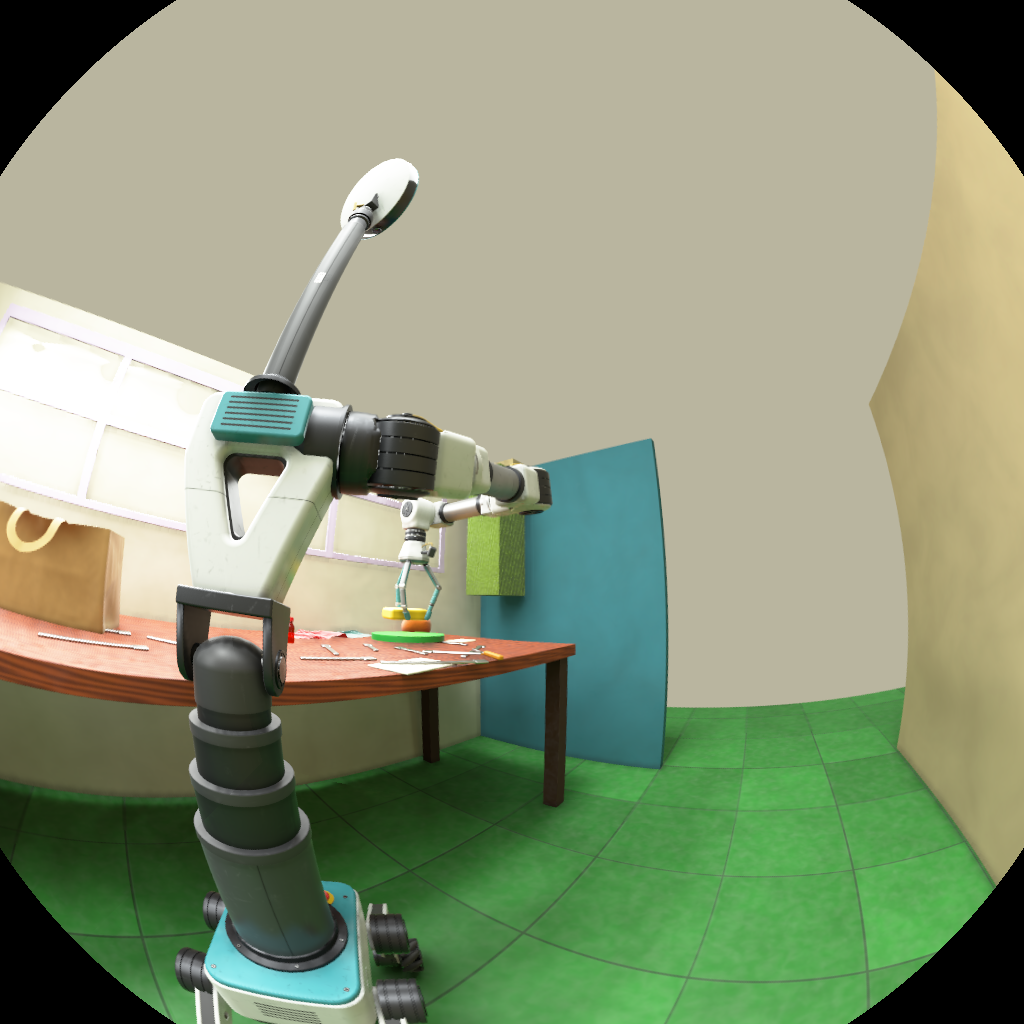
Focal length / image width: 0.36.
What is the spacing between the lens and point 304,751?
1272mm

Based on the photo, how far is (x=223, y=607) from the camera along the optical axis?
307mm

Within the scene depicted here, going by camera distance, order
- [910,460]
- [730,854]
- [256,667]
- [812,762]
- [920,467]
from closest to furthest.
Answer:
1. [256,667]
2. [730,854]
3. [920,467]
4. [910,460]
5. [812,762]

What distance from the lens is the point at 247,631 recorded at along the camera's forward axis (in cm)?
114.6

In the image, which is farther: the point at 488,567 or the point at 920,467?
the point at 488,567

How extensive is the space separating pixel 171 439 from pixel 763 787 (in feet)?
9.709

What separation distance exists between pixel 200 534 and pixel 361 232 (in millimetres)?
674

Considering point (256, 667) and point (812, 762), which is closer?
point (256, 667)

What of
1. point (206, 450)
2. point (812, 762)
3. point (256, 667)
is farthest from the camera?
point (812, 762)

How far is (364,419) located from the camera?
45.4cm

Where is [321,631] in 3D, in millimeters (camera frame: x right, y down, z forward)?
(-836, 524, 1415)

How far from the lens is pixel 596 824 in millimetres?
1083

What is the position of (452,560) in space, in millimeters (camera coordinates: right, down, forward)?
(-377, 308, 2307)

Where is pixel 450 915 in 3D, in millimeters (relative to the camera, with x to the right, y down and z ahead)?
(-171, 1124, 571)

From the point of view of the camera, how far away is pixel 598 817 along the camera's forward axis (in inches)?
44.76

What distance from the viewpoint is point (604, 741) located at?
174.5 cm

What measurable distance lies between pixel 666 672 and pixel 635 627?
29.9cm

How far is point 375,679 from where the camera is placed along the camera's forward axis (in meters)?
0.737

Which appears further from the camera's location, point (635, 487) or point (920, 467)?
point (635, 487)

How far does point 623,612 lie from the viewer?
6.152 feet

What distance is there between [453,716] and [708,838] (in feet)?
5.421

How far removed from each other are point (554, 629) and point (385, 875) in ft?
5.237

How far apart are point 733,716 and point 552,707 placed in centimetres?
179.2
